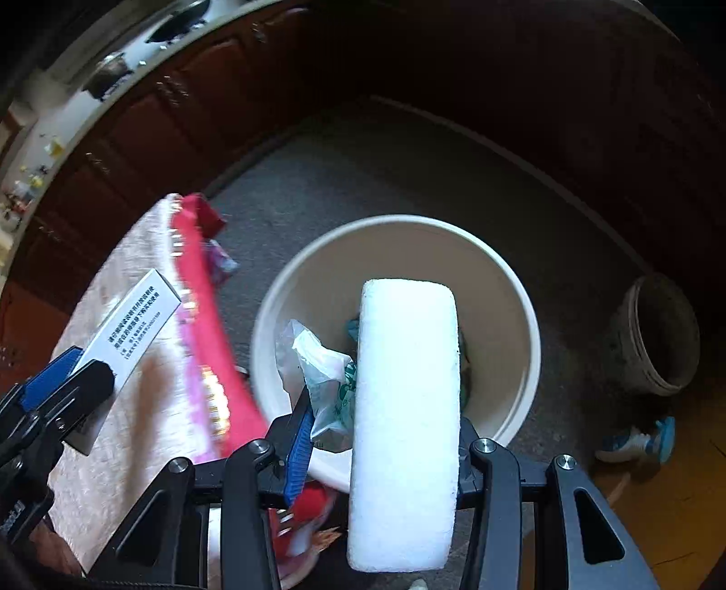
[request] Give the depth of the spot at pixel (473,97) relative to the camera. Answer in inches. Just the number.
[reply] 26.9
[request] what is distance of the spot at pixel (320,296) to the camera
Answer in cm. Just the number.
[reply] 33.4
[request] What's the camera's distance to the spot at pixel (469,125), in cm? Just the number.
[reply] 81.7
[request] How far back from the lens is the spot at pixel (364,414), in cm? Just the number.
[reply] 6.4
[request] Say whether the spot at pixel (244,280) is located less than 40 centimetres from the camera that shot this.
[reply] no
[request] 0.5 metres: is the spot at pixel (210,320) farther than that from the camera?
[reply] no
